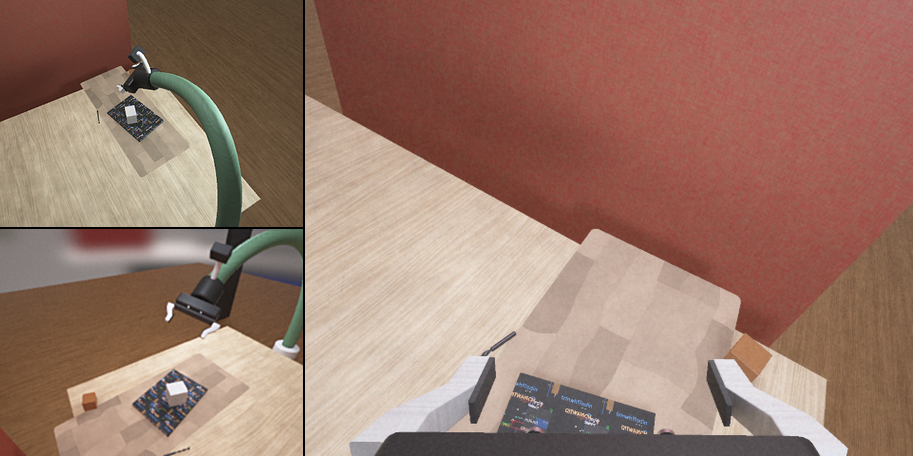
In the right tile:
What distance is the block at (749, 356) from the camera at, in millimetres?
458 mm

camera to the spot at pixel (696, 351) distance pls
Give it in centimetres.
49.3 cm

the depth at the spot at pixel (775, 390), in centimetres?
47.9 cm

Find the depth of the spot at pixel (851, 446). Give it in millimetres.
1287 mm

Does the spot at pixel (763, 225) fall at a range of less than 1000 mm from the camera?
yes

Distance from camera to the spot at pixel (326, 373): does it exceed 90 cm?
no

